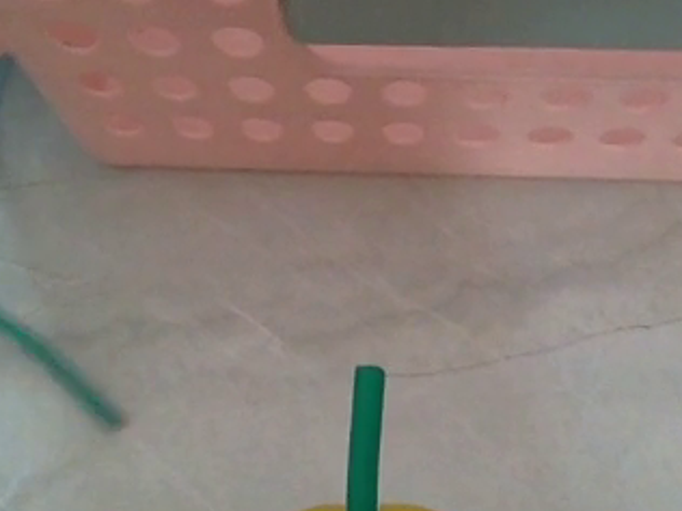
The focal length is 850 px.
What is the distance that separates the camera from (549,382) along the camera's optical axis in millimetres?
175

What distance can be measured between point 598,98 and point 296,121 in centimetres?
5.8

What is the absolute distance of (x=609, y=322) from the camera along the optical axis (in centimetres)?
17.9

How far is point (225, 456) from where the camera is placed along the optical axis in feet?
0.566

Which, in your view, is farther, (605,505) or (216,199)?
(216,199)

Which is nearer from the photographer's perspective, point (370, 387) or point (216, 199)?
point (370, 387)

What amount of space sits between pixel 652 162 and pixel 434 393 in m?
0.068

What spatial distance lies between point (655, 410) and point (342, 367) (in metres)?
0.064

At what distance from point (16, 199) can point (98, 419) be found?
5.8cm

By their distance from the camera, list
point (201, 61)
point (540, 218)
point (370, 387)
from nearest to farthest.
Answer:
point (370, 387) < point (201, 61) < point (540, 218)

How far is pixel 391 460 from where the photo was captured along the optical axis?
0.170 m

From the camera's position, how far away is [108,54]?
0.489 feet

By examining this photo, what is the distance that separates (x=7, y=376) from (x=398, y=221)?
3.57 inches

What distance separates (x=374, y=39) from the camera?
0.123 meters

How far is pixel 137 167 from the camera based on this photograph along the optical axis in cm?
20.0

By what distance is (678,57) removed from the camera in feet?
0.465

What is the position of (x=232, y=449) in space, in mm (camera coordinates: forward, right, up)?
(173, -22, -39)

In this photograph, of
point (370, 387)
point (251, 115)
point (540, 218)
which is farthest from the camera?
point (540, 218)

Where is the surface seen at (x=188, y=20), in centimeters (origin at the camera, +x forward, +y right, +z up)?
(13.4, -2.4, 3.7)

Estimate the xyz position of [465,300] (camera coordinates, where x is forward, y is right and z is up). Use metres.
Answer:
(0.183, 0.027, -0.010)

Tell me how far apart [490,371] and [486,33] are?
0.080m

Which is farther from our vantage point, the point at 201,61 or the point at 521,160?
the point at 521,160

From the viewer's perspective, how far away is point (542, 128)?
16.7 cm
